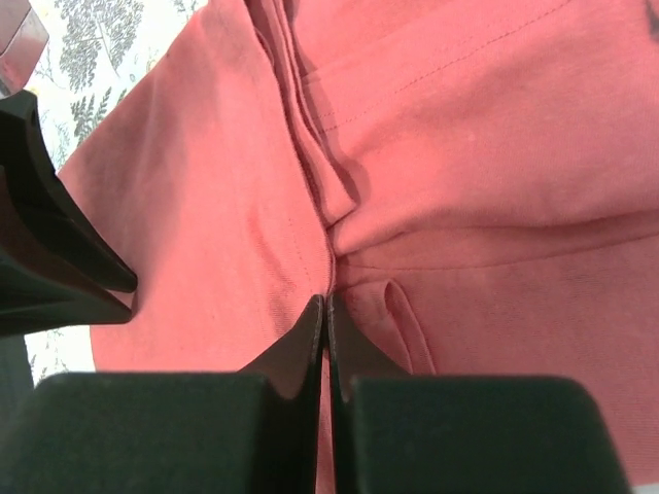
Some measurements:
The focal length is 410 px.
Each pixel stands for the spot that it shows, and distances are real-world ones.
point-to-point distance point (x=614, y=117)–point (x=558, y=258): 0.04 m.
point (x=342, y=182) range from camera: 0.15 m.
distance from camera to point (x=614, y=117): 0.11 m.
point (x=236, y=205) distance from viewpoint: 0.18 m.
